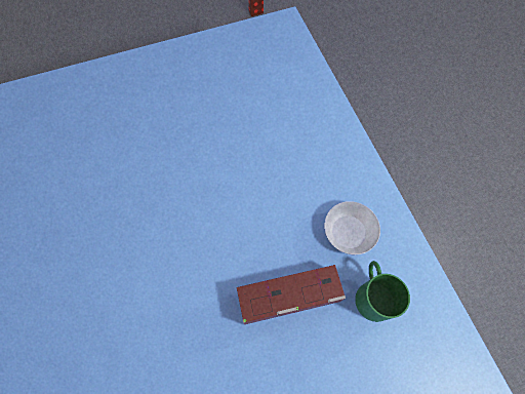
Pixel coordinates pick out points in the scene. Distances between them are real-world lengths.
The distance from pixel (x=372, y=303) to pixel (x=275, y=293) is 0.232 metres.
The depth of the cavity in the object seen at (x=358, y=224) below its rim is 0.035 metres.
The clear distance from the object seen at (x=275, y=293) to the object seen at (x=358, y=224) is 0.042 metres.
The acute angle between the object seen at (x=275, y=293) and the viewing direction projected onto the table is 75°.
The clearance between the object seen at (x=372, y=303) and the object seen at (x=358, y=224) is 0.026 metres.
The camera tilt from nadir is 23°.
